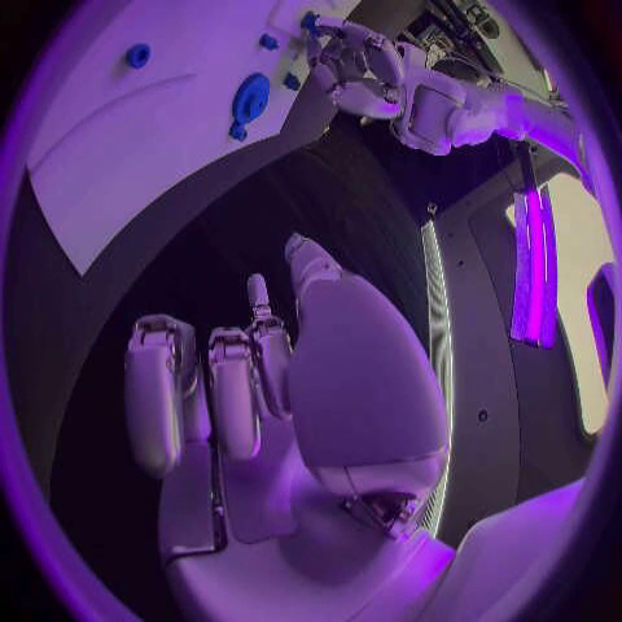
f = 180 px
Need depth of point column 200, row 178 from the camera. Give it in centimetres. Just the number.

20.2

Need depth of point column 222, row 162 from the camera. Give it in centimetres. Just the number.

22.3

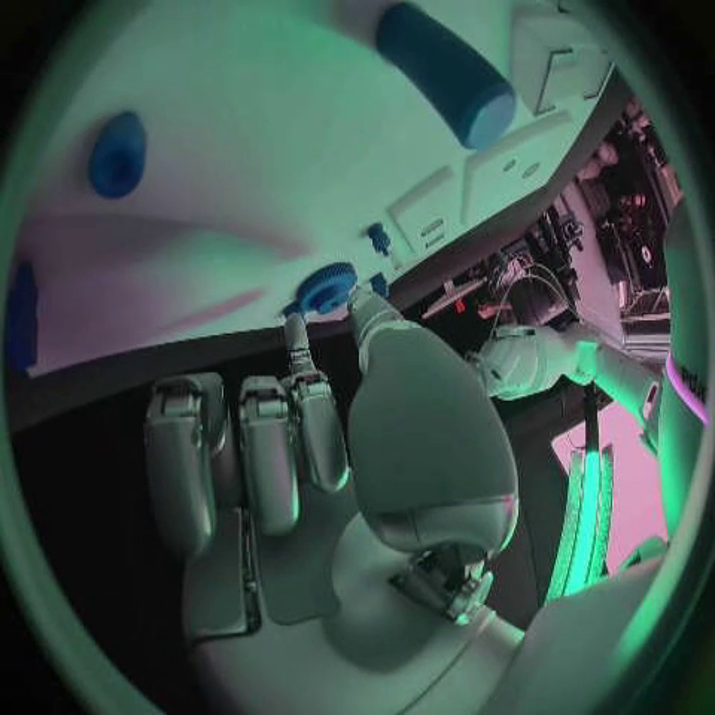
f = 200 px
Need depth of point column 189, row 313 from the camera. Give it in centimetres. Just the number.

11.5

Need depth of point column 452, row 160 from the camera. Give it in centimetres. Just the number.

9.8

